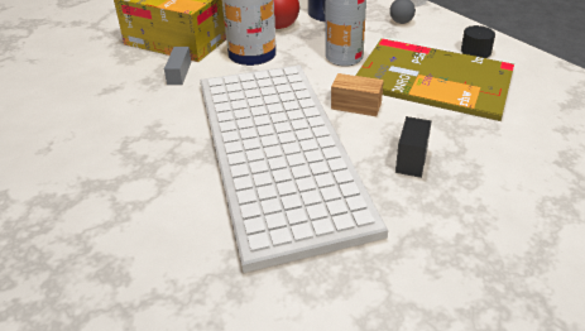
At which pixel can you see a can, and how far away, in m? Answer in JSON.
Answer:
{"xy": [345, 10], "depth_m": 0.667}

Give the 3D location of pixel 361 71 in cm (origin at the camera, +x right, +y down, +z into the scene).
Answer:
(9.1, -12.3, 69.5)

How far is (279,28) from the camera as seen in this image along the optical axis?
799 mm

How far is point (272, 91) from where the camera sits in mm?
650

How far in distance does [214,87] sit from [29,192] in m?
0.225

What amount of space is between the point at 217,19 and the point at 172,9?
7.0 cm

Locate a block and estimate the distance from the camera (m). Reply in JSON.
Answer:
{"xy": [413, 147], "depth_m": 0.529}

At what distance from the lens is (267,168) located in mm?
544

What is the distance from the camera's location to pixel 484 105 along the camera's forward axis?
2.063 feet

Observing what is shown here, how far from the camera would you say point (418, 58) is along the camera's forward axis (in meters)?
0.717

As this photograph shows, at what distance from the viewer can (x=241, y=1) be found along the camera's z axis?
2.204 ft

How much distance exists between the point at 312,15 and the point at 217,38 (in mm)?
163

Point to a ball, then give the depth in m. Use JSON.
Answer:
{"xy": [402, 10], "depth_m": 0.790}

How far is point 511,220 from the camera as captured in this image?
50.2 cm

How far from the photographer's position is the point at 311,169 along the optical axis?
0.541 m

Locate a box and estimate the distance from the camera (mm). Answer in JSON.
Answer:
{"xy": [178, 6], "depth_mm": 711}

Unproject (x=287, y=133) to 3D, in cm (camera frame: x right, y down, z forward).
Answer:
(-0.5, -3.5, 58.7)
